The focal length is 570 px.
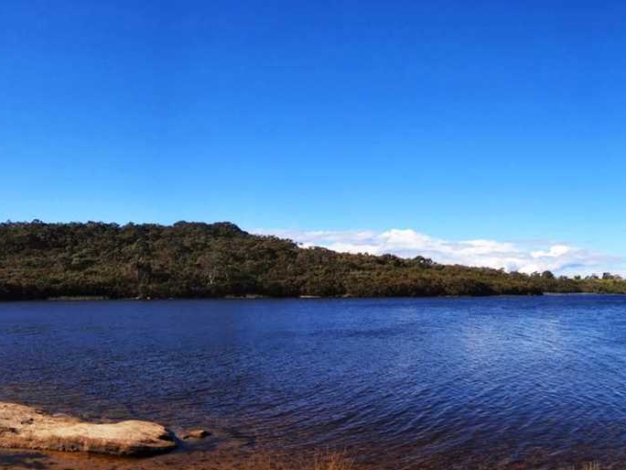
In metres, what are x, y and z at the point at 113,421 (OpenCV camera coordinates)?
(-6.24, 5.89, 18.21)

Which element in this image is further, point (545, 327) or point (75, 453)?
point (545, 327)

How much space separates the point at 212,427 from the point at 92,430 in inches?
148

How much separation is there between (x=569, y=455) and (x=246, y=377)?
50.9 ft

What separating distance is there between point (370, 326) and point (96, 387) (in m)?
36.5

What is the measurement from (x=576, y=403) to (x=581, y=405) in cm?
32

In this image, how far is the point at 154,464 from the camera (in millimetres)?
13410

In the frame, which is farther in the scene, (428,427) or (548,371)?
(548,371)

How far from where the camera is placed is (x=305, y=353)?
35326 millimetres

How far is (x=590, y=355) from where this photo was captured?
33.7 m

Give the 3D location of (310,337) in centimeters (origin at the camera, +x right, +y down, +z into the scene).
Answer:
(-16, 821, 4552)

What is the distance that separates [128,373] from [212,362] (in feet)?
16.8

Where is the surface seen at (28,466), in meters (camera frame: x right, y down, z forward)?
(-6.30, 5.16, 12.94)

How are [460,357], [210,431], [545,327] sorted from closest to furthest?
[210,431]
[460,357]
[545,327]

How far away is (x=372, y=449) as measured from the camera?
14.9 metres

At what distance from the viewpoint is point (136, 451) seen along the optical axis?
46.0 feet

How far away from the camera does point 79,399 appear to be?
2156cm

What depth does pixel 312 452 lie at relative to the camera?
14.7 meters

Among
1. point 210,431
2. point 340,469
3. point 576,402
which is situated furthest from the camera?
point 576,402

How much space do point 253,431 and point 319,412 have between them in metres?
3.03

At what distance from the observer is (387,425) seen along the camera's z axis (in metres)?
17.4

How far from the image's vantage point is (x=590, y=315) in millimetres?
73231

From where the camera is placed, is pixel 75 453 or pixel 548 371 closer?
pixel 75 453
